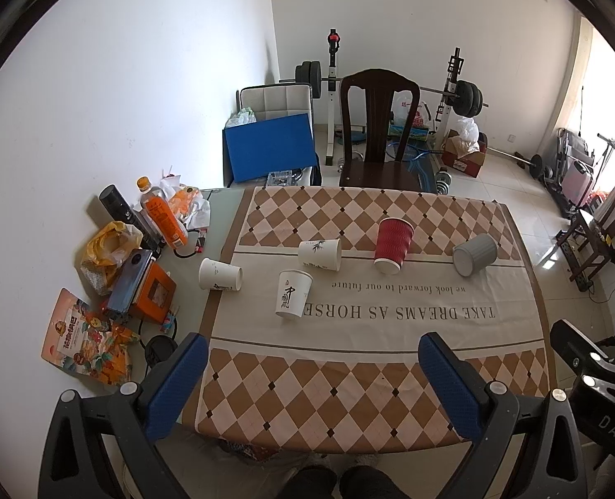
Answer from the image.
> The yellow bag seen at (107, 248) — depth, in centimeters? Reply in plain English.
Seen from the camera, the yellow bag seen at (107, 248) lies at a depth of 45.5 centimetres.
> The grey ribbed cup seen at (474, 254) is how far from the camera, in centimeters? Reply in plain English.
Relative to the camera, the grey ribbed cup seen at (474, 254) sits at a depth of 49.7 centimetres.
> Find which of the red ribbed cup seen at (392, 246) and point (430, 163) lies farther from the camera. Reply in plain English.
Depth comparison of the red ribbed cup seen at (392, 246) and point (430, 163): the farther is point (430, 163).
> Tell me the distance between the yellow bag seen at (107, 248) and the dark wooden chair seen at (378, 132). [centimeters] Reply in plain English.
From the yellow bag seen at (107, 248) to the dark wooden chair seen at (378, 132) it is 130.9 centimetres.
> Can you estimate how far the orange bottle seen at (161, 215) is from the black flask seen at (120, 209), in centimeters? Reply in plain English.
The segment joining the black flask seen at (120, 209) and the orange bottle seen at (161, 215) has a length of 11.2 centimetres.
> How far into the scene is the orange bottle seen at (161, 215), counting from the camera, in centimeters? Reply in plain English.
Along the camera's viewing axis, the orange bottle seen at (161, 215) is 54.8 centimetres out.
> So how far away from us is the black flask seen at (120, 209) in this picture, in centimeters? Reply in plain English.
Relative to the camera, the black flask seen at (120, 209) sits at a depth of 47.9 centimetres.
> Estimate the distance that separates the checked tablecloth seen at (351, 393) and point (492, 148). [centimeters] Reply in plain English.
The straight-line distance between the checked tablecloth seen at (351, 393) and point (492, 148) is 302.1 centimetres.
